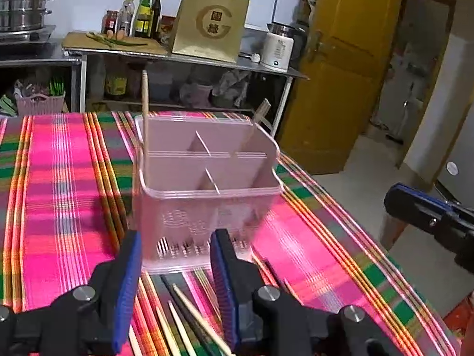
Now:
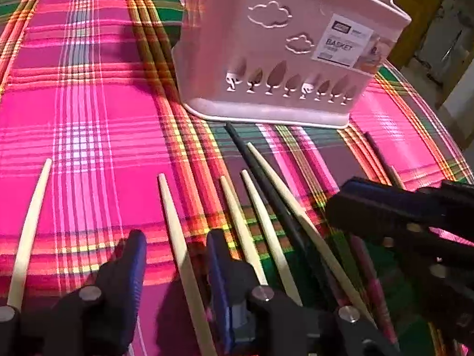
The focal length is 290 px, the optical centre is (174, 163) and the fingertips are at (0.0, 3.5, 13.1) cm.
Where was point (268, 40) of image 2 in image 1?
[177, 230]
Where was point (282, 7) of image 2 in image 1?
[182, 214]
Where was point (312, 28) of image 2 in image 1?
[205, 219]
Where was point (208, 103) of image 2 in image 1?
[149, 263]
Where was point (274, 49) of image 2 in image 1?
[182, 233]
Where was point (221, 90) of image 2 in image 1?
[155, 256]
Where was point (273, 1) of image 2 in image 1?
[176, 213]
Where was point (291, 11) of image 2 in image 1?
[189, 215]
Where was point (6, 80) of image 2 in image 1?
[23, 247]
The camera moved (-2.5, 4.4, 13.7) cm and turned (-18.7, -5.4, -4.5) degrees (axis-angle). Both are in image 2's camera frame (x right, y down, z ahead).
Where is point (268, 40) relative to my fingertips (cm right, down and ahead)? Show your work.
Same point in image 1: (177, 230)
Lens distortion: too large to triangulate
Depth by eye ≈ 14.7 cm
Right of the camera ≈ 5.3 cm
Down from the camera ≈ -6.9 cm
Offset = (right, down, depth) − fingertips = (5.3, -6.9, 14.7) − (0.0, 3.5, 13.1) = (5.3, -10.4, 1.6) cm
Between the fingers? no
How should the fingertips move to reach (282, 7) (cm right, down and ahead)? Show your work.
Same point in image 1: (182, 214)
Lens distortion: too large to triangulate
Depth by eye ≈ 13.0 cm
Right of the camera ≈ 5.7 cm
Down from the camera ≈ -8.3 cm
Offset = (right, down, depth) − fingertips = (5.7, -8.3, 13.0) − (0.0, 3.5, 13.1) = (5.7, -11.8, -0.1) cm
Between the fingers? no
